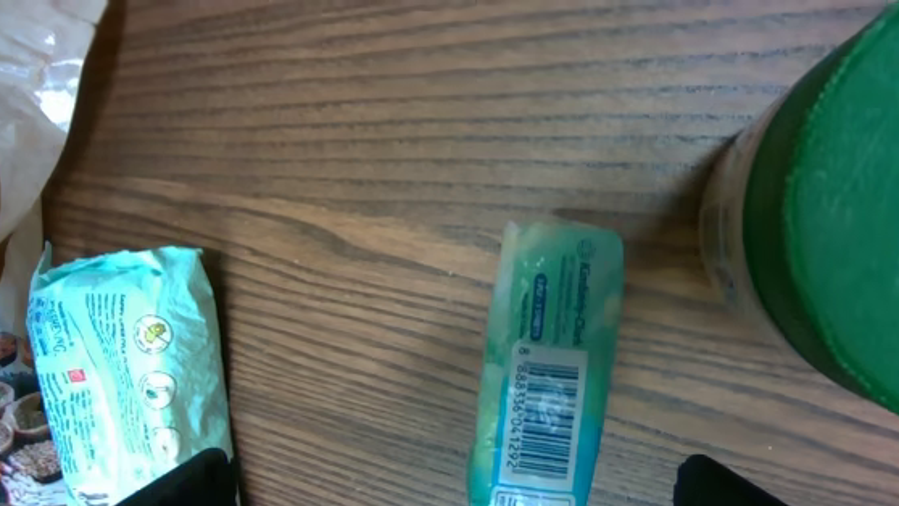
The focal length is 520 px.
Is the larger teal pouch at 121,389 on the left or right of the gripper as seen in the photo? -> left
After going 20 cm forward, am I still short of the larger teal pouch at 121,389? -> no
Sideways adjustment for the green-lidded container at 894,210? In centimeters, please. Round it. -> 5 cm to the right
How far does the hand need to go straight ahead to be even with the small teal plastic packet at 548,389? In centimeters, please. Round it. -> 2 cm
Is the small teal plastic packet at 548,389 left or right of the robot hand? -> right
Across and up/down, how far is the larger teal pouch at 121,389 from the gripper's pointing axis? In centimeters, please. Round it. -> 12 cm to the left, 4 cm down
